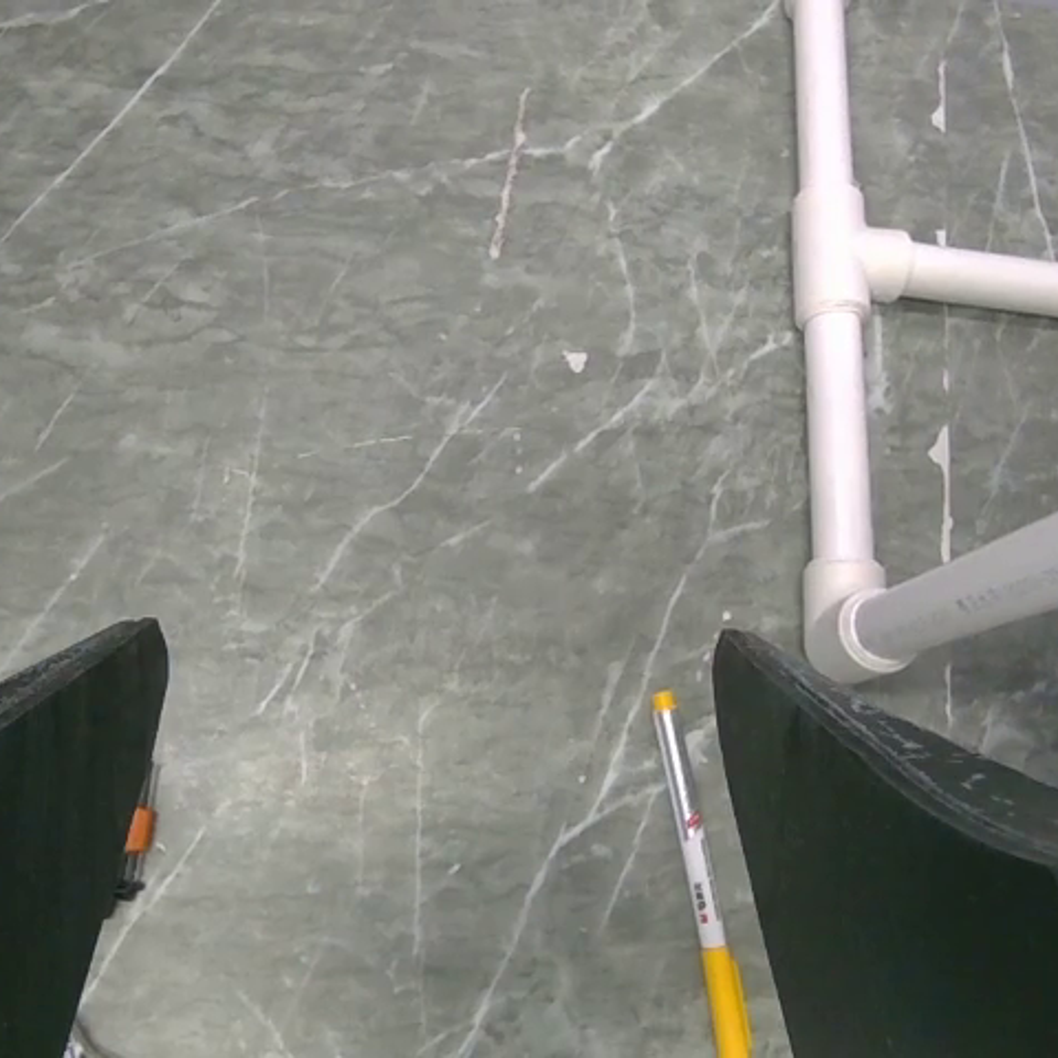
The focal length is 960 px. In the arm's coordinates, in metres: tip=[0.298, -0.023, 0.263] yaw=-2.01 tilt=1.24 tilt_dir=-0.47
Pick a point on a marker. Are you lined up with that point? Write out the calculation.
Marker: at (721, 968)
Going straight down, the gripper lands at: (404, 790)
Gap right in the picture: about 0.124 m
Gap up in the picture: about -0.066 m
Picture right, in the arm's axes = (cos(yaw), sin(yaw)) = (cos(-2.01), sin(-2.01)) = (-0.425, -0.905)
Picture up, in the arm's axes = (-sin(yaw), cos(yaw)) = (0.905, -0.425)
Move = gap right * picture right + gap up * picture up = 0.124 * (-0.425, -0.905) + (-0.066) * (0.905, -0.425) = (-0.112, -0.084) m
New position = tip + move = (0.298, -0.023) + (-0.112, -0.084) = (0.186, -0.107) m
Distance to move = sqrt((-0.112)^2 + (-0.084)^2) = 0.140 m
Lined up (within 0.02 m)? 0.140 >= 0.02, so no
